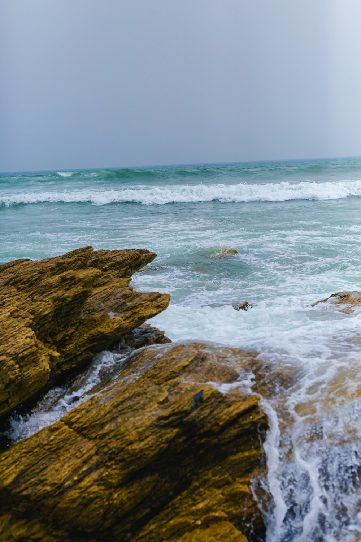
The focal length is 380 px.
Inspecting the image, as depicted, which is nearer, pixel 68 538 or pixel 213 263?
pixel 68 538

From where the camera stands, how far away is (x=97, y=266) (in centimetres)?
731

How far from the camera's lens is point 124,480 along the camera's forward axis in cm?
309

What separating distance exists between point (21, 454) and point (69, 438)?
1.39 ft

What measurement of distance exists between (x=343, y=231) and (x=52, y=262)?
13842 millimetres

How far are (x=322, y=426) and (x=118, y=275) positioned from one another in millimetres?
4769

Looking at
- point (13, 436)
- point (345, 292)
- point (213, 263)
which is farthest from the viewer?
point (213, 263)

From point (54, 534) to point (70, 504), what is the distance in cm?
29

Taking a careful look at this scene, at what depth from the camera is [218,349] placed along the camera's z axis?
484cm

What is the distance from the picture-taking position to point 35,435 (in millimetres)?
3535

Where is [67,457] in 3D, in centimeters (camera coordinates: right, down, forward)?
(-97, 160, 324)

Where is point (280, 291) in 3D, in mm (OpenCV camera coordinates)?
(2484, 508, 9367)

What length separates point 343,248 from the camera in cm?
1334

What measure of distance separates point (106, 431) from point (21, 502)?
830 mm

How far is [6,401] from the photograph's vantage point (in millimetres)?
3934

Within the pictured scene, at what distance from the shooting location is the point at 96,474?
121 inches

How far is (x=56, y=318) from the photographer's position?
16.3ft

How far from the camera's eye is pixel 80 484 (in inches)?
119

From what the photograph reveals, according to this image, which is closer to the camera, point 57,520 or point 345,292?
point 57,520

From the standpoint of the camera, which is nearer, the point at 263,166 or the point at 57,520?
the point at 57,520

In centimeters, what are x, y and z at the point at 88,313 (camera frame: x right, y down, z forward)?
(-130, 60, 535)

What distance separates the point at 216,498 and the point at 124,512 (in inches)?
30.4

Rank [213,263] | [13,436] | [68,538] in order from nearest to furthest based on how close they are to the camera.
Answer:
[68,538] < [13,436] < [213,263]
